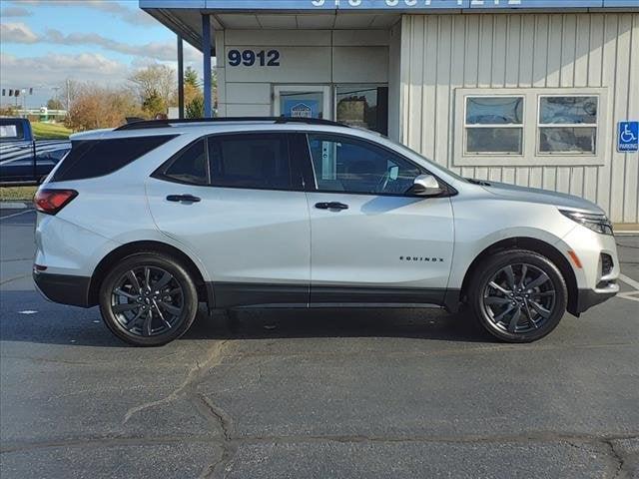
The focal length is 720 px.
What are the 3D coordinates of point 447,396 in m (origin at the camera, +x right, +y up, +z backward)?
(0.85, -1.04, -4.76)

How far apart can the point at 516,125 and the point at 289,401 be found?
856 centimetres

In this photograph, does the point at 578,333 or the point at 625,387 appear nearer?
the point at 625,387

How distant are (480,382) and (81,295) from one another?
319 cm

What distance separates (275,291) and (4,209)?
14.0m

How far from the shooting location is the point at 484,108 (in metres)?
12.0

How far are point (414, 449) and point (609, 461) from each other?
39.7 inches

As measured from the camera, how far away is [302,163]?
588 cm

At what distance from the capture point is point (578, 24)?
11.7m

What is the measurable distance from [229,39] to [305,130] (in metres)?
8.48

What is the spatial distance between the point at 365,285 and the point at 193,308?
1.40m

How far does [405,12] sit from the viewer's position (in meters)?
11.4

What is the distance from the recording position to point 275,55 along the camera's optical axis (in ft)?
45.5

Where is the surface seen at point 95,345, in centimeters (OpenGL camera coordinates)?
(-188, -89, -607)

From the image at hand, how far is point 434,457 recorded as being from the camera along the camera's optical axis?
12.6 ft

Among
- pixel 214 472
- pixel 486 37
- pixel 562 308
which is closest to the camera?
pixel 214 472

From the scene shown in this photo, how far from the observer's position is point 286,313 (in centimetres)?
708

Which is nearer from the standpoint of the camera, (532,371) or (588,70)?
(532,371)

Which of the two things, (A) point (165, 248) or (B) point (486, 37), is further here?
(B) point (486, 37)

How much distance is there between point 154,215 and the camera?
226 inches

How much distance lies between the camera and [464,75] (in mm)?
11875

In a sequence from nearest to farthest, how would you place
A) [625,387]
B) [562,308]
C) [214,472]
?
[214,472], [625,387], [562,308]

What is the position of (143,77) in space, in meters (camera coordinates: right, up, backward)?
(-13.54, 12.47, -55.50)
